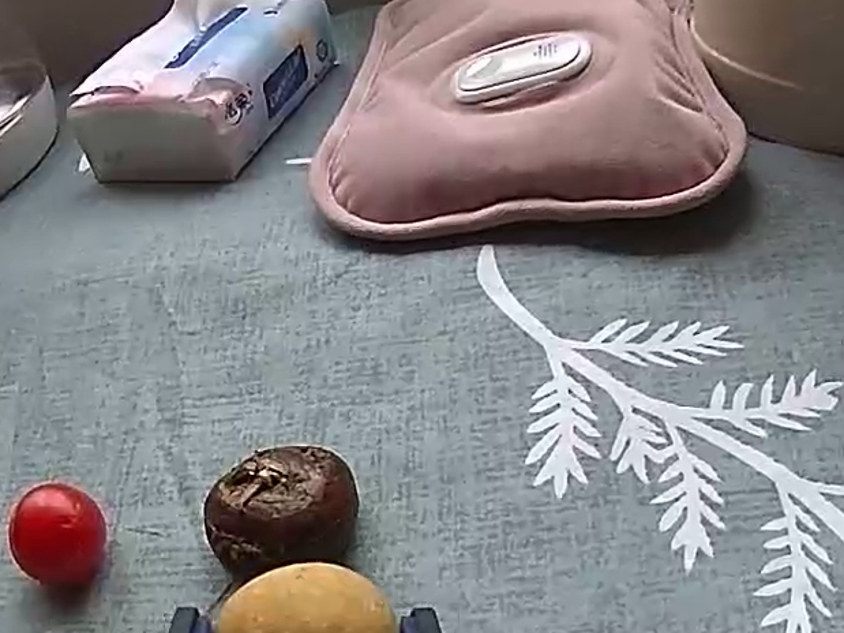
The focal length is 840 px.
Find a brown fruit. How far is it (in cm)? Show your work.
Location: (288, 501)
Opposite edges: (204, 522), (356, 494)
Span in pixels = sqrt((356 - 204)^2 + (522 - 494)^2) = 155 px
Physical span ≈ 4.0 cm
Depth = focal length * physical span / span in pixels = 840 * 4.0 / 155 = 21.7 cm
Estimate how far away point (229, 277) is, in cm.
31.4
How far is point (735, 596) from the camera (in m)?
0.179
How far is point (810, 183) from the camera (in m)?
0.269
